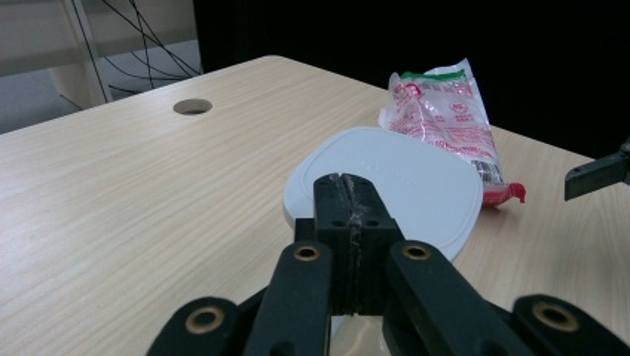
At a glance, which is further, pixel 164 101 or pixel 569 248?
pixel 164 101

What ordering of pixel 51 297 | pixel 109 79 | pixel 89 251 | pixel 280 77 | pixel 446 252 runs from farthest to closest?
pixel 109 79
pixel 280 77
pixel 89 251
pixel 51 297
pixel 446 252

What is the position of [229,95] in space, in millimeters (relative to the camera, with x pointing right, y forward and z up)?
(-125, 469, 120)

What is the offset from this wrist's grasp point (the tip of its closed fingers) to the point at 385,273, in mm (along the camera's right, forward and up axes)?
(8, -32, -17)

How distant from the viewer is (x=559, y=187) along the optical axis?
35.2 centimetres

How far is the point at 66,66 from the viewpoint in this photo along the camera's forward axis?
1.495 metres

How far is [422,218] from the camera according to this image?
12.9 cm

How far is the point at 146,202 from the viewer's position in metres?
0.281

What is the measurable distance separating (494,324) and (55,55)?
1751 millimetres

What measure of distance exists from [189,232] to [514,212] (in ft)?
0.988

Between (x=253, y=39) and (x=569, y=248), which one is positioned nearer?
(x=569, y=248)

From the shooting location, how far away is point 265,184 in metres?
0.315

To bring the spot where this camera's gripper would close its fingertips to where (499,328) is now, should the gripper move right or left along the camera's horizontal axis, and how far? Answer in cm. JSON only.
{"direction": "right", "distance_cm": 2.0}

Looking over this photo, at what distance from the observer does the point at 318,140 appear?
390mm

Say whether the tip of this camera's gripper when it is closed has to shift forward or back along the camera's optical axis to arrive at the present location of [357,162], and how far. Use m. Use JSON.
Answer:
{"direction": "forward", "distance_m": 0.049}

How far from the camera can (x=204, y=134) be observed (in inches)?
14.94

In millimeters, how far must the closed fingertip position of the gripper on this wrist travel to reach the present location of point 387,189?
41

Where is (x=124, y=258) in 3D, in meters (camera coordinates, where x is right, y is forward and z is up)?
(-0.140, 0.234, -0.059)

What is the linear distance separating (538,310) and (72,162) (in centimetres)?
38.4

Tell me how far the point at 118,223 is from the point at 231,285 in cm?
11.4

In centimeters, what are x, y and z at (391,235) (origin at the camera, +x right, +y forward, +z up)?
(1.9, 8.2, -1.4)

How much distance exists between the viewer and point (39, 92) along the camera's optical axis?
5.657 feet

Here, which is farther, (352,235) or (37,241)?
(37,241)

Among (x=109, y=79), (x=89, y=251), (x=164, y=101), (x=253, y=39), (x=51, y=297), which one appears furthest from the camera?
(x=109, y=79)

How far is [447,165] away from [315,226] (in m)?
0.104

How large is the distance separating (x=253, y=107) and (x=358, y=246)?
39.1 cm

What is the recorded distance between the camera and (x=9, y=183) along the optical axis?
0.285 meters
